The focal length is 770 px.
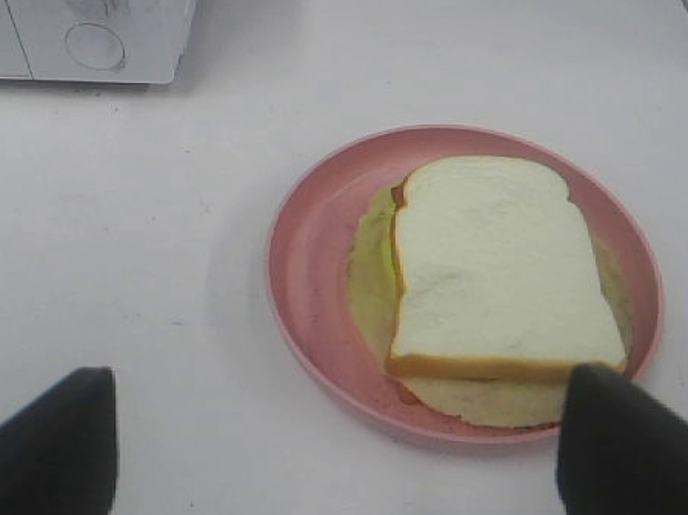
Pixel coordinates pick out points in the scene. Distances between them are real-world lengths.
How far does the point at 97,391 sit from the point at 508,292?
11.22 inches

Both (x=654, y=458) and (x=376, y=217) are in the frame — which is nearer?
(x=654, y=458)

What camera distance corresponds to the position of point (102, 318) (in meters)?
0.413

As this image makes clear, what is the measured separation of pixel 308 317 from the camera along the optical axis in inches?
16.15

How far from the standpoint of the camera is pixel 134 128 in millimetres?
503

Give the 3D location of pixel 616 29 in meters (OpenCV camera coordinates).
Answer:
(0.210, -0.176, 0.590)

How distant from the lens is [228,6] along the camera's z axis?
0.588 m

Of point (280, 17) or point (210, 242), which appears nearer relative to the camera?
point (210, 242)

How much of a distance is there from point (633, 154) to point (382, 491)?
0.284 meters

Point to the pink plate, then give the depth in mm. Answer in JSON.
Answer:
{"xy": [311, 268], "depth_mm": 429}

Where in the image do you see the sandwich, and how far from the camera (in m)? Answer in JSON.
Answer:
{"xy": [502, 274], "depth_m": 0.375}

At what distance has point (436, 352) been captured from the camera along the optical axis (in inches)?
13.80

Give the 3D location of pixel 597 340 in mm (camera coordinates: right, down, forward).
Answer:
(115, 38, 354)

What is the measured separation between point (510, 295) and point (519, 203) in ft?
0.198

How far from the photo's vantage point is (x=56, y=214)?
45.6 cm

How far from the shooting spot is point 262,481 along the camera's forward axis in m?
0.362

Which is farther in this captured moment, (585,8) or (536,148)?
(585,8)

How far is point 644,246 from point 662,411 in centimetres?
32.7

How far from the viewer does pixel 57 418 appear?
97 mm
